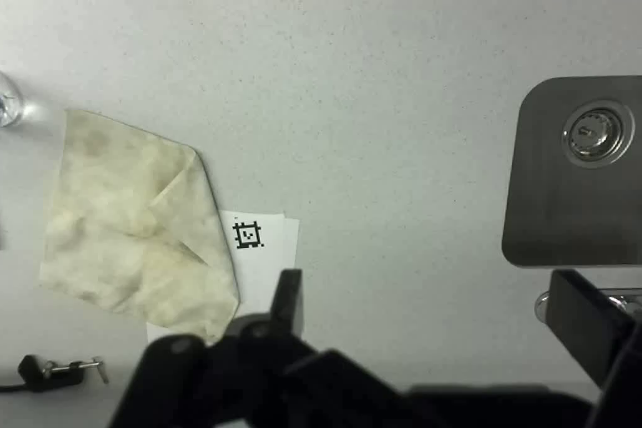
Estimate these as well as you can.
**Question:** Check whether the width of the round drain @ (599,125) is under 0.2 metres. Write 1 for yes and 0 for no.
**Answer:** 1

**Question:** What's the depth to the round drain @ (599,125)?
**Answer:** approx. 0.759 metres

